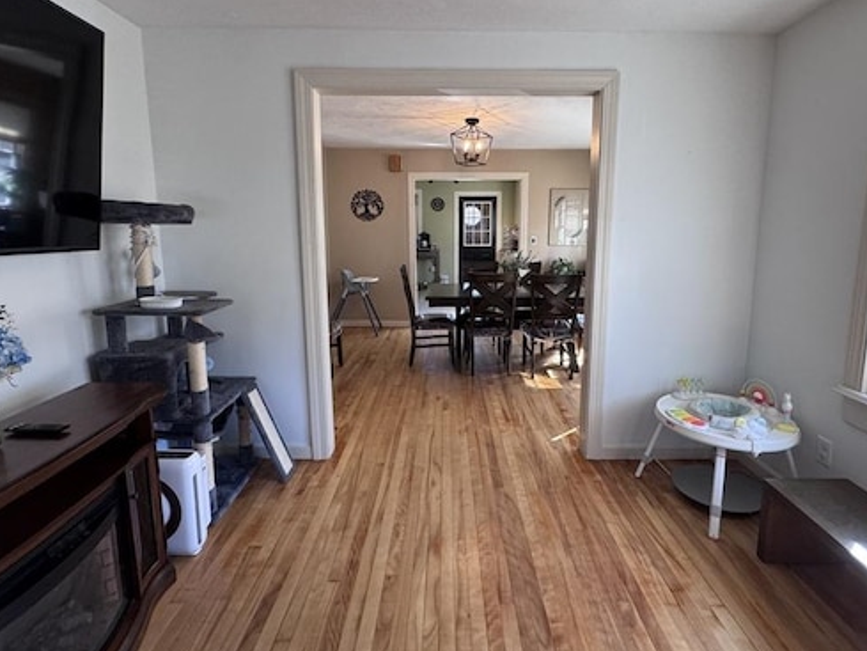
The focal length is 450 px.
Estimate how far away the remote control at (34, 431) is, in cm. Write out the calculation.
Edges: (6, 431), (70, 431)
Real span parallel to the image plane ≈ 18.3 cm
Apparent span = 70 - 6 = 64 px
Depth = focal length · real span / apparent span = 450 · 18.3 / 64 = 128.7 cm
